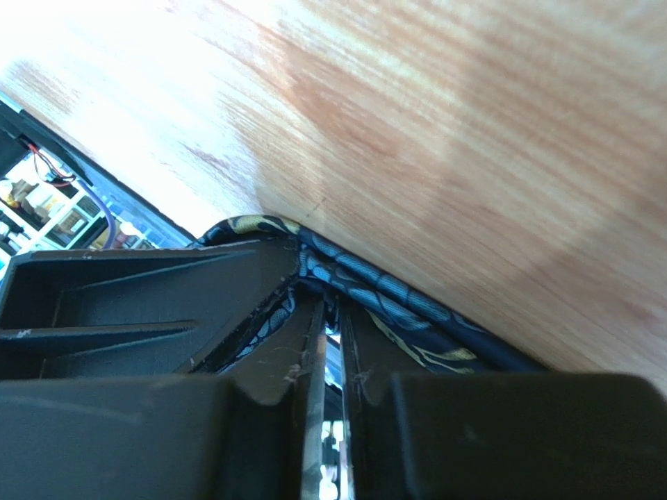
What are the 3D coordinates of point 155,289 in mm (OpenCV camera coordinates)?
(-52, 12, 132)

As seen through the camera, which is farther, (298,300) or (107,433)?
(298,300)

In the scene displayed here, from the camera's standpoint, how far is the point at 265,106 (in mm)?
78

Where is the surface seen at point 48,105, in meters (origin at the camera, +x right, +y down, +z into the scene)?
(-0.162, -0.082, 0.254)

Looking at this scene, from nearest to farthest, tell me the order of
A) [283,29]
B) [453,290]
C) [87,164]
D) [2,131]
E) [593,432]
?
1. [593,432]
2. [283,29]
3. [453,290]
4. [87,164]
5. [2,131]

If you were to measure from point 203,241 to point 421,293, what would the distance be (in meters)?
0.076

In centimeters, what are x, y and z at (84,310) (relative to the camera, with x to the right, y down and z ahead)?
(-7.3, 1.8, 13.1)

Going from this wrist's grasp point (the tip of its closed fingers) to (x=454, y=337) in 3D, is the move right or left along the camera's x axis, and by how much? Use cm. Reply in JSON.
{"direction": "right", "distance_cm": 2.8}

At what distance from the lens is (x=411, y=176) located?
0.216ft

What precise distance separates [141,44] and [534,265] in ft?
0.280

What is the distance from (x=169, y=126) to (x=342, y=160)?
0.076m

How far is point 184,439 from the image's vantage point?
3.3 cm

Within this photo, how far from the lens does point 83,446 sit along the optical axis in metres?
0.031

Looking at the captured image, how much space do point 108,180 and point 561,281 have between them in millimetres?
395

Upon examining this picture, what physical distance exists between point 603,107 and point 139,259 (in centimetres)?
12.4

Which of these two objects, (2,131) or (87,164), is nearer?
(87,164)

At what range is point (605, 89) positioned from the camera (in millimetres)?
35

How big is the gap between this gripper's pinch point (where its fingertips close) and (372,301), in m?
0.035

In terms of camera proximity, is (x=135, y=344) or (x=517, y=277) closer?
(x=517, y=277)

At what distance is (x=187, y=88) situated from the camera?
0.310 feet

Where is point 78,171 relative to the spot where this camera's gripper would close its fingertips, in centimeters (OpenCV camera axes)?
(-24.9, -9.3, 28.5)

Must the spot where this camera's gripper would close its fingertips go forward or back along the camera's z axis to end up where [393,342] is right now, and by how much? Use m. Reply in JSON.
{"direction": "back", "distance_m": 0.050}

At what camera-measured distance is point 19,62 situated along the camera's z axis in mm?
201

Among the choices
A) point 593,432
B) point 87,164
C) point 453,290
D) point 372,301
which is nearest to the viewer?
point 593,432

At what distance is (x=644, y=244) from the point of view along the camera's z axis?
47 millimetres

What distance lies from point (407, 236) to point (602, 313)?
35 mm

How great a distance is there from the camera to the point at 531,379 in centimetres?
3.4
